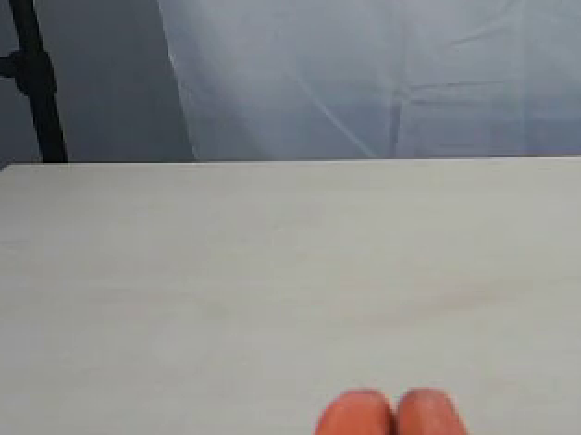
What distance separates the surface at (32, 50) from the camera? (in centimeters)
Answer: 78.6
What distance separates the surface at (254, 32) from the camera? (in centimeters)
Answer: 76.5
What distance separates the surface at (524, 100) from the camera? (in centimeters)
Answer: 74.1
